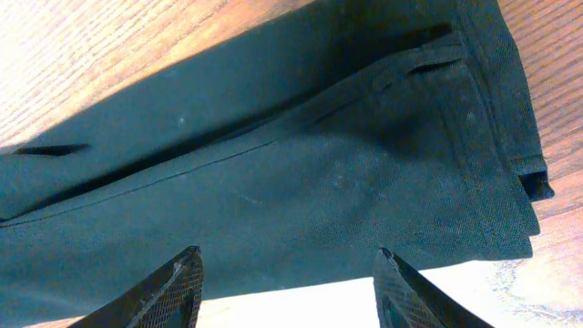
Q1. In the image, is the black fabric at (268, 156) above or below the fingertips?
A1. Above.

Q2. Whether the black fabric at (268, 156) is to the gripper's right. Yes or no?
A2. No.

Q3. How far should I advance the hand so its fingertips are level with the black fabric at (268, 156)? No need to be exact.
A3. 11 cm.

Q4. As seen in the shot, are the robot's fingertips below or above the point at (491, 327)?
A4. Above.

